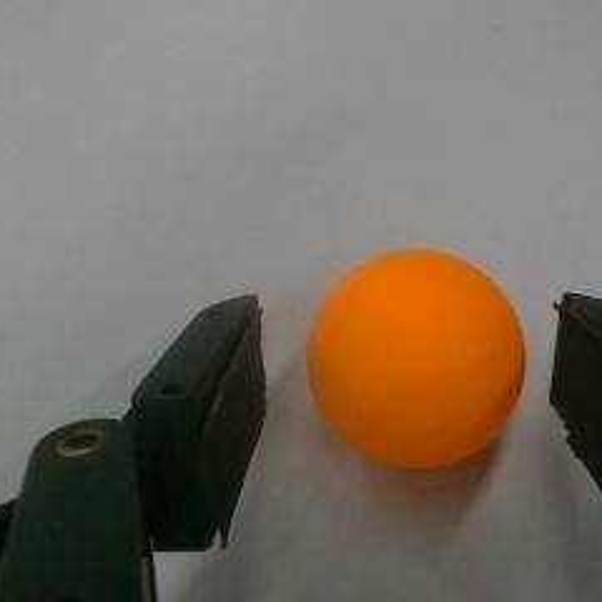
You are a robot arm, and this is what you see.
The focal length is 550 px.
distance camera the orange ball
[centimeters] 8.5
Could you tell me whether the orange ball would fit into a gap 2 centimetres wide? Answer yes or no. no
